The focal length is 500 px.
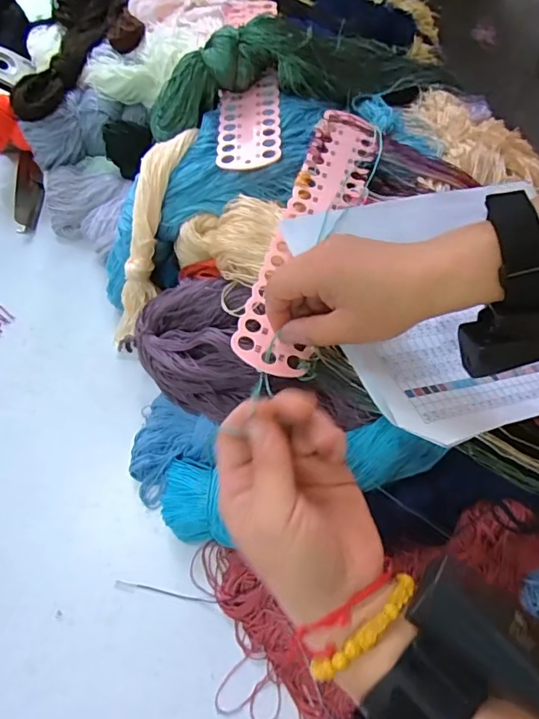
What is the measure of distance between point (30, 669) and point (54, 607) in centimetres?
4.6

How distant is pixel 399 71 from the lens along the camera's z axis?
0.583 metres

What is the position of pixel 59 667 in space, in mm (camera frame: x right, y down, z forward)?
(-169, 247, 401)

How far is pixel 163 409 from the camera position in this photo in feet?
1.554

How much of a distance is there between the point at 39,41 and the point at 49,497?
586 mm

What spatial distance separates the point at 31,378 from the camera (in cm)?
51.4

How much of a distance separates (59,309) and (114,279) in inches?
3.49

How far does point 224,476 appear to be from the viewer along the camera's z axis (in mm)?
266

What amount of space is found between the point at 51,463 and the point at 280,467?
314 millimetres

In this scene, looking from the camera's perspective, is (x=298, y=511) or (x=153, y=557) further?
(x=153, y=557)

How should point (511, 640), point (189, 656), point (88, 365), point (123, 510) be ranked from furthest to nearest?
point (88, 365)
point (123, 510)
point (189, 656)
point (511, 640)

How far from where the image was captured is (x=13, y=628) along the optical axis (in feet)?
1.343

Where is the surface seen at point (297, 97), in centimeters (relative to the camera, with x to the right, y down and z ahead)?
(2.8, -25.9, 49.5)

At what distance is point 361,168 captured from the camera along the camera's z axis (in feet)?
1.518

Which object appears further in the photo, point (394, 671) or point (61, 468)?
point (61, 468)

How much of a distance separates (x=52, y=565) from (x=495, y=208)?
0.438 m

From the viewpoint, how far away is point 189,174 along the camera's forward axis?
1.472 ft

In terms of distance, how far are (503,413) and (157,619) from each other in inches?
12.68

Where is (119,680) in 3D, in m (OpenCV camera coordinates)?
(-0.120, 0.257, 0.401)

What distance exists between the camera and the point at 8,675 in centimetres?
39.8

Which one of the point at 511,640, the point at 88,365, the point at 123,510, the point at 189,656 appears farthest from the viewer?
the point at 88,365

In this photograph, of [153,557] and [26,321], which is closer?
[153,557]

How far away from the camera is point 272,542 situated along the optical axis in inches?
9.24
